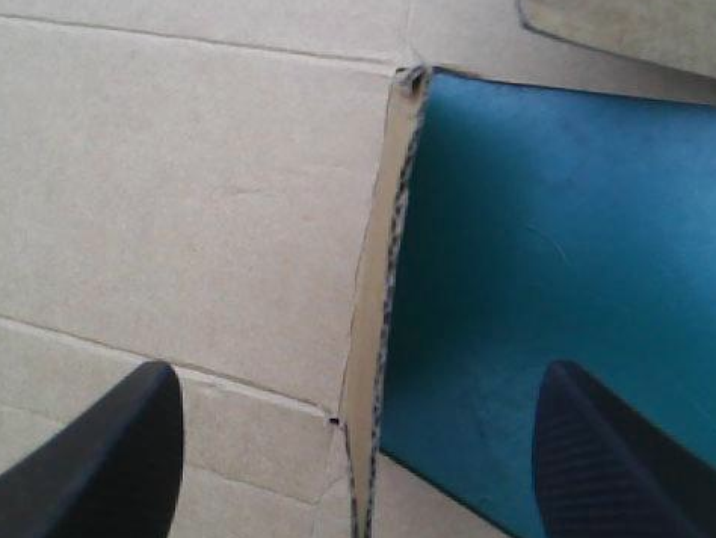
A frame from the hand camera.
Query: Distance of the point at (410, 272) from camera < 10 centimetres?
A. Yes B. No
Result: B
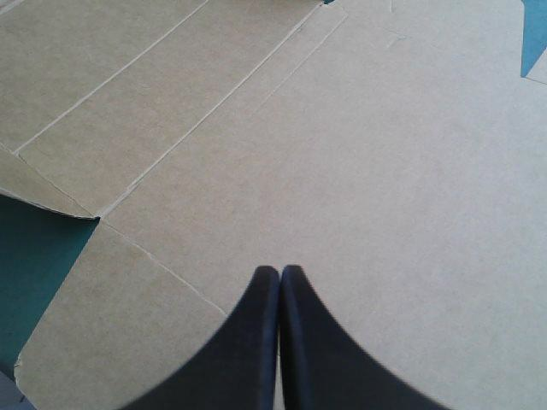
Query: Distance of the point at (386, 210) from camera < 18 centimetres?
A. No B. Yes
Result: A
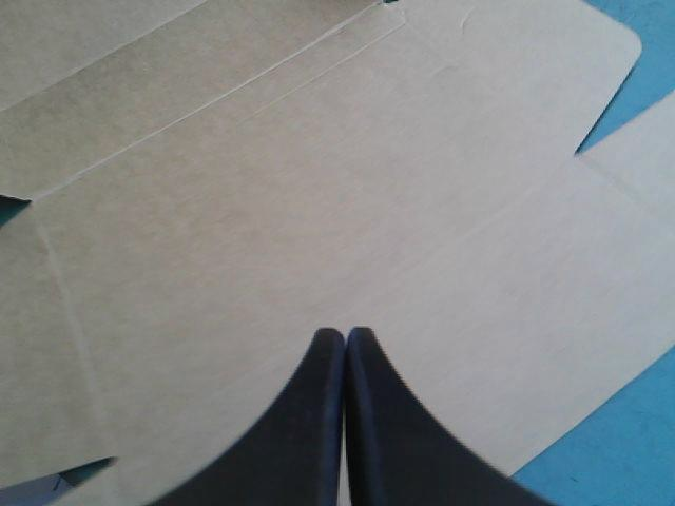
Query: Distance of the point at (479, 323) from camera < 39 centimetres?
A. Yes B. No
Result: A
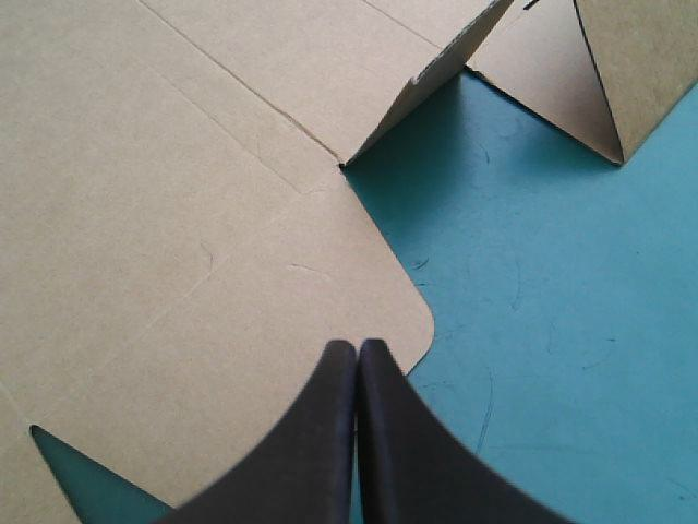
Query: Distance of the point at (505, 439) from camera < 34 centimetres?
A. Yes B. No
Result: A
